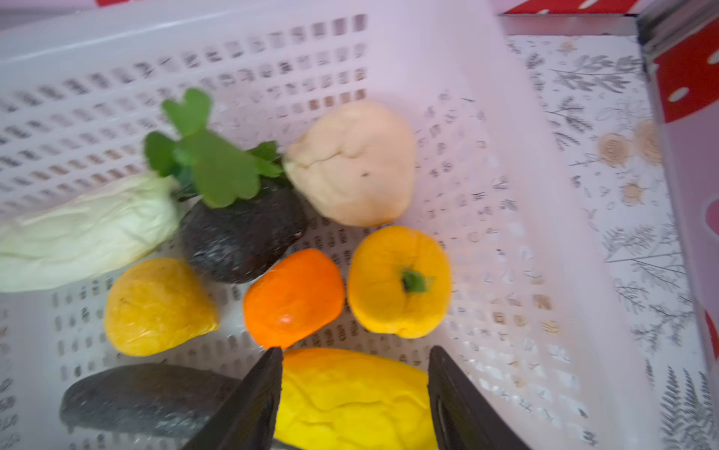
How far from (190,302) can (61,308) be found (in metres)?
0.118

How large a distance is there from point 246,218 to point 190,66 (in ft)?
0.247

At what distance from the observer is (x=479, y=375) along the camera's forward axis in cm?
16.9

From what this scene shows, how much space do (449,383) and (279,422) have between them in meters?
0.109

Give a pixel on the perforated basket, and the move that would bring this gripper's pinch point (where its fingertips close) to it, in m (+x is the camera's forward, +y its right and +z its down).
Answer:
(233, 58), offset (0.032, -0.060, -0.125)

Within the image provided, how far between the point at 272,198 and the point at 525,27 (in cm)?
29.2

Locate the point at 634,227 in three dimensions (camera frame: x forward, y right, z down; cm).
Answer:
(21.4, 23.7, 0.7)

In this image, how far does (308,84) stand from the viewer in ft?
0.492

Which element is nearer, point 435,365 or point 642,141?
point 435,365

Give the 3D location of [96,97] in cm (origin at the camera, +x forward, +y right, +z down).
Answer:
(12.4, -12.8, -5.6)

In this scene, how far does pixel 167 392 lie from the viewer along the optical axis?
0.150 metres

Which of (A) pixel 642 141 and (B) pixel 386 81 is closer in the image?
(B) pixel 386 81

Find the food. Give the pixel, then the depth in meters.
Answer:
[293, 298], 0.140 meters

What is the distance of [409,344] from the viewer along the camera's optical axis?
18.9 centimetres

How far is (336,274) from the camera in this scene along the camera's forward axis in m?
0.151

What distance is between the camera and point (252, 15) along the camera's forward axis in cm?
11.3

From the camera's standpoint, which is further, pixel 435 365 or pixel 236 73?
pixel 236 73

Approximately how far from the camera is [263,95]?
0.148m

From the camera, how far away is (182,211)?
16.2cm
